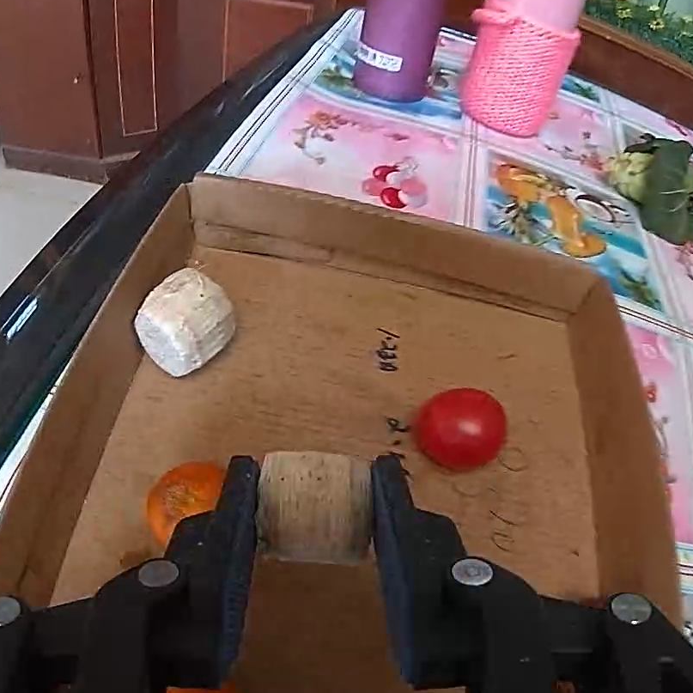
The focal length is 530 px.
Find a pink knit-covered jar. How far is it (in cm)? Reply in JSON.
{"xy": [533, 30], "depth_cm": 31.8}
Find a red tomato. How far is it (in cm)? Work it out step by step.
Pixel: (462, 429)
Edges: (413, 442), (506, 418)
Size in the image = √((506 - 413)² + (442 - 418)²) = 96 px
Real size ≈ 3.5 cm
Depth = focal length × real size / size in the image = 530 × 3.5 / 96 = 19.3 cm
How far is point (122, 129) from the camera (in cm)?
139.1
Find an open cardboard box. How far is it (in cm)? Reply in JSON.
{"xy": [602, 356], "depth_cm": 21.7}
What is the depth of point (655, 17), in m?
0.93
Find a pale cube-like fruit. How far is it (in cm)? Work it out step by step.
Pixel: (185, 322)
Edges: (154, 287), (215, 357)
Size in the image = √((215 - 154)² + (357 - 287)²) = 93 px
Real size ≈ 3.5 cm
Depth = focal length × real size / size in the image = 530 × 3.5 / 93 = 19.9 cm
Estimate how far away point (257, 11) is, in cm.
115.0
